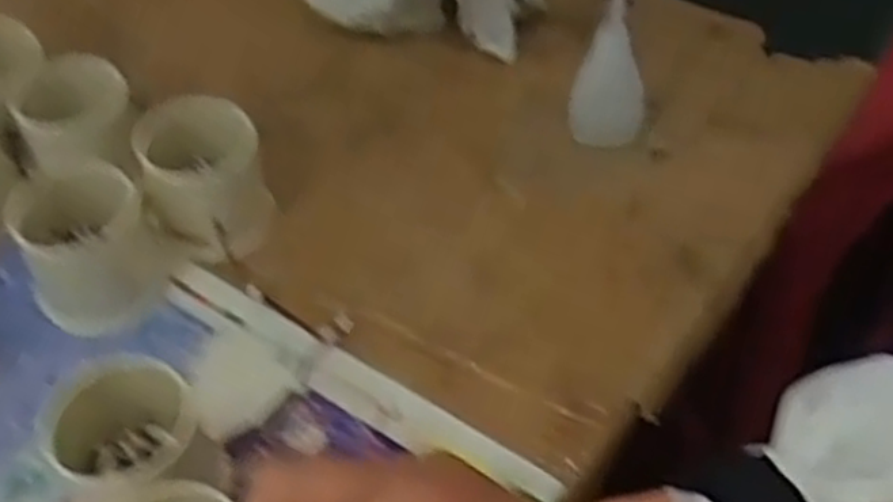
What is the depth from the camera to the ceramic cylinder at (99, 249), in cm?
42.8
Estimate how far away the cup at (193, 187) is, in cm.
44.7
